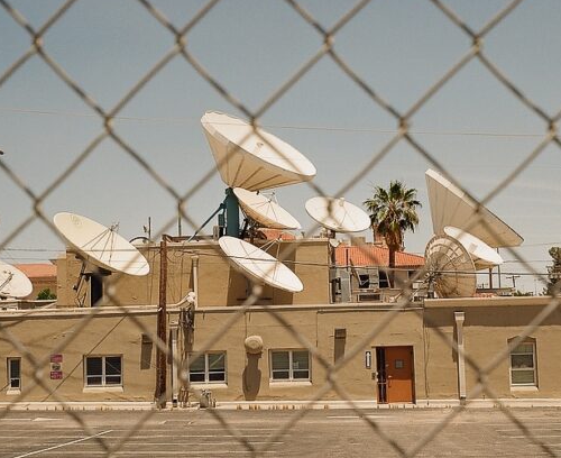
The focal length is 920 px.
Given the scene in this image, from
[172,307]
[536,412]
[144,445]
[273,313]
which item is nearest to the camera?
[273,313]

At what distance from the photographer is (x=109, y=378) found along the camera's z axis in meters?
37.3

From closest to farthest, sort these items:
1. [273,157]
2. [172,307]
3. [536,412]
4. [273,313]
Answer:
1. [273,313]
2. [273,157]
3. [536,412]
4. [172,307]

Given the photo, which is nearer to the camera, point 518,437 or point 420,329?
point 518,437

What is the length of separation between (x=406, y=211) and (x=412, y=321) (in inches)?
421

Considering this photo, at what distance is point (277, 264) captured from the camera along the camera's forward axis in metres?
1.46

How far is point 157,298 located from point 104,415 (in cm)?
856

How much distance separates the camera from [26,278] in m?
38.2

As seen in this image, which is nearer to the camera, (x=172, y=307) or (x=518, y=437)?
(x=518, y=437)

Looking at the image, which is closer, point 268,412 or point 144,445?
point 144,445

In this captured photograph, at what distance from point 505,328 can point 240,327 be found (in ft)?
33.3

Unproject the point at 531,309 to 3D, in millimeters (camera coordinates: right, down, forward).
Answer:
(9854, 3136, 36373)

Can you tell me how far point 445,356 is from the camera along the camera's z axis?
35.7 metres

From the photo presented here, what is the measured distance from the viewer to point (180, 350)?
36995 millimetres

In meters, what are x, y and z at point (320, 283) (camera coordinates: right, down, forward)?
(1.68, 2.28, 39.02)

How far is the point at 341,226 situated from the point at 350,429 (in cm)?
2577

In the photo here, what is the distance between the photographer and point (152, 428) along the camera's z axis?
26937mm

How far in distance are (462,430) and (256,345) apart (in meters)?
10.9

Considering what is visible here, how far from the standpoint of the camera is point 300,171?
2.60 metres

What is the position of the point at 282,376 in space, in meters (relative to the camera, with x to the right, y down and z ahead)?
(0.07, 5.77, 36.52)

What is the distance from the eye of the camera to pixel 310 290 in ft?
129

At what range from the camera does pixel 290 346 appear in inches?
1422

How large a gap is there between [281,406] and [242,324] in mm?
3473
